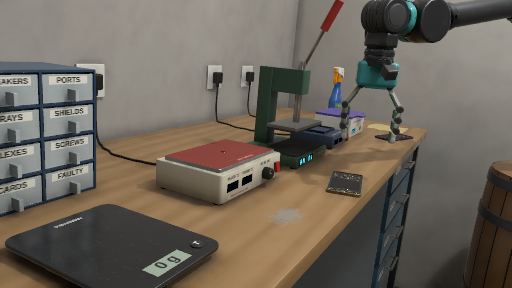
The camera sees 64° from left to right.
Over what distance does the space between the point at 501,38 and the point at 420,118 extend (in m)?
0.429

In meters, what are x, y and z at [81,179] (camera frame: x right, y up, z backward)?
(-0.305, -0.062, -0.714)

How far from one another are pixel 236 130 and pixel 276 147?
14.18 inches

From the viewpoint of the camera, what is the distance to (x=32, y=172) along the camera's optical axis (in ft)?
2.072

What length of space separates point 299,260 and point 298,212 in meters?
0.169

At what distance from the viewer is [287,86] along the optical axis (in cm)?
102.1

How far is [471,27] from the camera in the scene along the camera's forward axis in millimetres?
1636

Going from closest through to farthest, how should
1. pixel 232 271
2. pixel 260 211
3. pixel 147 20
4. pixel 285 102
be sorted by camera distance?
pixel 232 271 < pixel 260 211 < pixel 147 20 < pixel 285 102

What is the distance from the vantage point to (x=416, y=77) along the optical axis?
176.5cm

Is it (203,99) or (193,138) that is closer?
(193,138)

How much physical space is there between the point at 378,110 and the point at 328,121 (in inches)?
21.93

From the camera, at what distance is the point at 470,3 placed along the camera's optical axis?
0.926 metres

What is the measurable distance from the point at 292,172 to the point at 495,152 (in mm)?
1146

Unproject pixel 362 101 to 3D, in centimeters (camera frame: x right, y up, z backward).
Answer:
(49.5, 19.7, -189.5)

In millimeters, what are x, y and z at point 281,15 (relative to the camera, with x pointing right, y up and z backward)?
(115, 580, -1840)

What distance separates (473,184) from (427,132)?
11.57 inches

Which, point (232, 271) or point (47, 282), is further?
point (232, 271)

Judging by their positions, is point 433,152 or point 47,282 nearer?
point 47,282

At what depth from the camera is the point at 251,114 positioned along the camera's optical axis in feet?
5.671

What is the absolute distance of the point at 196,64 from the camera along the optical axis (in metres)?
1.369

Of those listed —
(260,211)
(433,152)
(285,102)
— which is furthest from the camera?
(285,102)

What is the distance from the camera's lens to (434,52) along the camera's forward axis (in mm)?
1715

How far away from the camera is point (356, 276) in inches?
57.72
